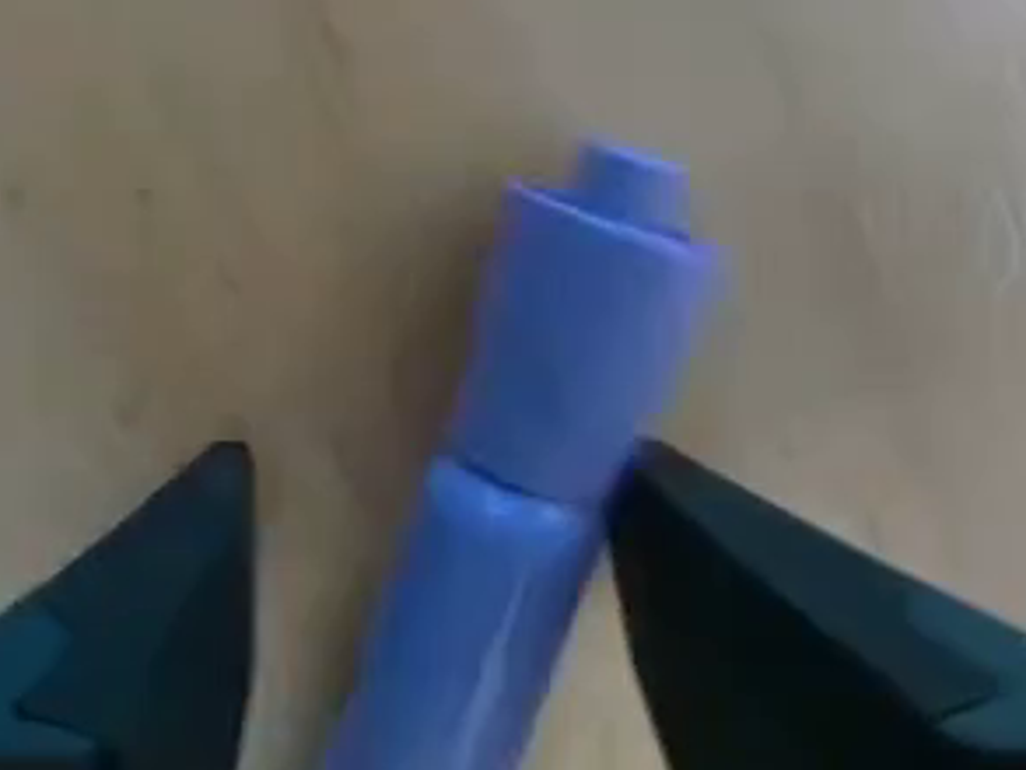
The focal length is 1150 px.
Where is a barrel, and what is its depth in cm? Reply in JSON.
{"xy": [498, 558], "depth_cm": 9.0}
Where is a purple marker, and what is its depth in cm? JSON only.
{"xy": [548, 369], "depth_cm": 8.7}
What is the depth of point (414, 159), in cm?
9.6
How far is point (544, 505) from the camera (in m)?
0.090
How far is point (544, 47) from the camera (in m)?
0.094
